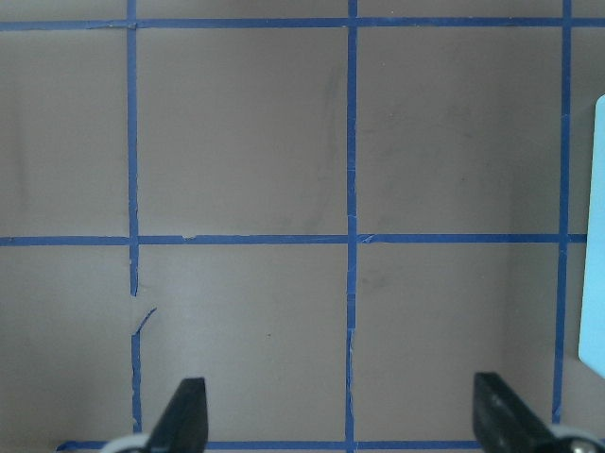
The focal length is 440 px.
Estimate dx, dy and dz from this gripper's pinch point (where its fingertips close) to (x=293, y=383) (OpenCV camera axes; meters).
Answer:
(-0.028, 0.126, 0.346)

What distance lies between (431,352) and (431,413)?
0.073 metres

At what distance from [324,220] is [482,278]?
19.2cm

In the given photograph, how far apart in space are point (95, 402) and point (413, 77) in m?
0.520

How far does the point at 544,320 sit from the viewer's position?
19.73 inches

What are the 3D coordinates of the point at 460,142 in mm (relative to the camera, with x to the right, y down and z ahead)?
(171, -91, 489)

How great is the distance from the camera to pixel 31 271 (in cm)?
49.8

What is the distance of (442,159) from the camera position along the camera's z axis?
490mm

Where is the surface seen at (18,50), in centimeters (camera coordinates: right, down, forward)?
(-32.2, -19.3, 48.2)

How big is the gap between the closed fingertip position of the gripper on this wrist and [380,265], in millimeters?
346

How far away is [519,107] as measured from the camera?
486 mm

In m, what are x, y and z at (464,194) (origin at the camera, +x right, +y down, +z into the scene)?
(0.176, -0.032, 0.493)

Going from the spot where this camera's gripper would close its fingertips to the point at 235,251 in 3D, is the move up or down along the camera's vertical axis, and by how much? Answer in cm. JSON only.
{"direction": "up", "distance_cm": 2.8}

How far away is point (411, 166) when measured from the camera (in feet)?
1.610

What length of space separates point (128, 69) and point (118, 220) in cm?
16.9

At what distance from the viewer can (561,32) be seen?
48.2cm

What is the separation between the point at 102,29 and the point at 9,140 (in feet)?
0.532

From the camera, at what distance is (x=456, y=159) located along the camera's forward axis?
0.490 m

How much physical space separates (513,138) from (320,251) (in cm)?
25.1

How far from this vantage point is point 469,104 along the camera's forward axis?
486 millimetres

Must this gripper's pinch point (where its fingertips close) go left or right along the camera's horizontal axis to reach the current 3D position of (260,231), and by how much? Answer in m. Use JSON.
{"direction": "left", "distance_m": 0.065}

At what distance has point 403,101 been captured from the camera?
0.486 meters
